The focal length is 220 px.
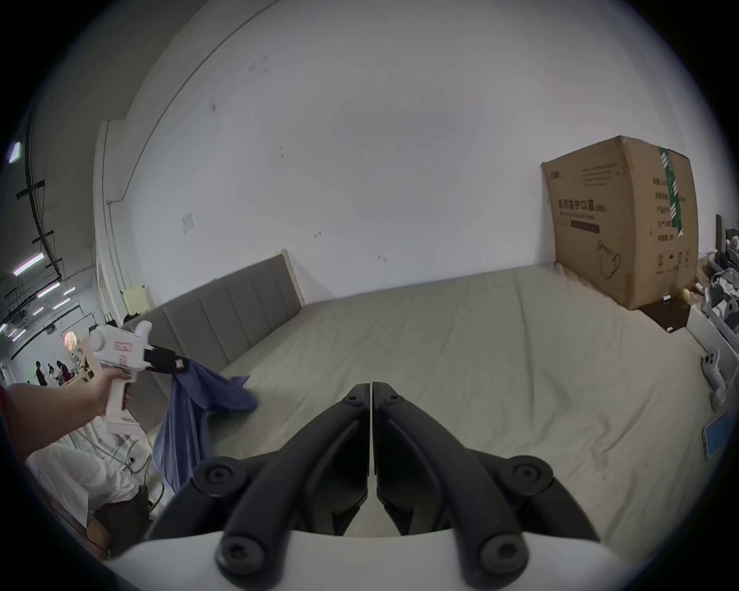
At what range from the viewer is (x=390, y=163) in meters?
0.953

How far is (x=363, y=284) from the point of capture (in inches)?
48.64

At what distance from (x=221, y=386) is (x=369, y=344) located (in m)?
0.449

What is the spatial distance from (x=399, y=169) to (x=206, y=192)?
158.6 cm

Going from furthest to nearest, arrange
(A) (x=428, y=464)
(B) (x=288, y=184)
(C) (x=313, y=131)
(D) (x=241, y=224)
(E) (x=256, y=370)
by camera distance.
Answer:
(D) (x=241, y=224) → (B) (x=288, y=184) → (C) (x=313, y=131) → (E) (x=256, y=370) → (A) (x=428, y=464)

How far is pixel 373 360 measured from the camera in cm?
58.4

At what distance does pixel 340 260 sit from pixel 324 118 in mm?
842

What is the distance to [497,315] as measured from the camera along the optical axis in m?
0.599

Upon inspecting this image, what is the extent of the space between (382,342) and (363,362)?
10.7 centimetres

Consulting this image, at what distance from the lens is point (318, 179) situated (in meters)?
1.086

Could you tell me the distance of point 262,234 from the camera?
1327 millimetres

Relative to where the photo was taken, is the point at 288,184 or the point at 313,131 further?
the point at 288,184

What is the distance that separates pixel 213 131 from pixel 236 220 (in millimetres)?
865

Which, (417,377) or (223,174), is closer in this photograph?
(417,377)

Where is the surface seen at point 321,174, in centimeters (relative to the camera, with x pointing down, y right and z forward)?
(-66.9, -26.1, 107.0)

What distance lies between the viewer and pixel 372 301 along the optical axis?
3.457ft

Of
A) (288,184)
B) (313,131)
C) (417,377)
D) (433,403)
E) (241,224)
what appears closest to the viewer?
(433,403)

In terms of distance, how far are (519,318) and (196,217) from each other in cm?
233.4

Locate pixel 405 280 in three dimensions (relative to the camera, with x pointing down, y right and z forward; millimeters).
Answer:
(-83, 191, 1155)

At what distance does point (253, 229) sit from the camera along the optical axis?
4.388 ft

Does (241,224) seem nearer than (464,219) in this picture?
No

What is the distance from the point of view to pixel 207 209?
4.649 ft

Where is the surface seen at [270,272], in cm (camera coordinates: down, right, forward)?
(-13.0, -55.6, 113.9)
